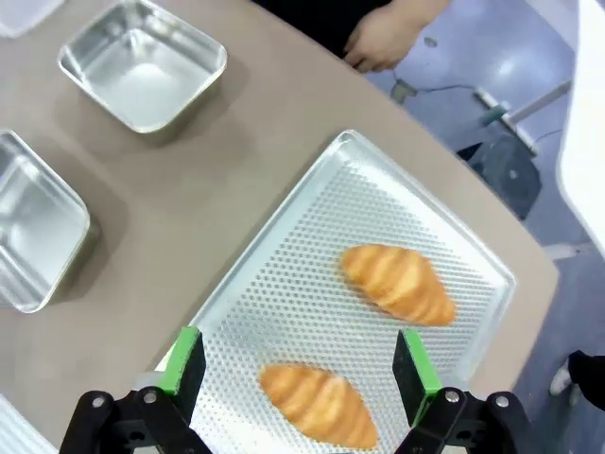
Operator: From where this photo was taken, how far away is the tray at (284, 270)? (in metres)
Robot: 0.350 metres, roughly.
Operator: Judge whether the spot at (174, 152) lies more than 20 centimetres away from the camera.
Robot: Yes
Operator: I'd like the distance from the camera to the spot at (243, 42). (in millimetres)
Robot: It's 380 millimetres away.
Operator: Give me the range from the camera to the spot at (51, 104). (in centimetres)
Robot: Approximately 32.1 centimetres.
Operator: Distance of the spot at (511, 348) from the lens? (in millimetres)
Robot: 394 millimetres.
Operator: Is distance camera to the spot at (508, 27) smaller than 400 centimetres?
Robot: Yes
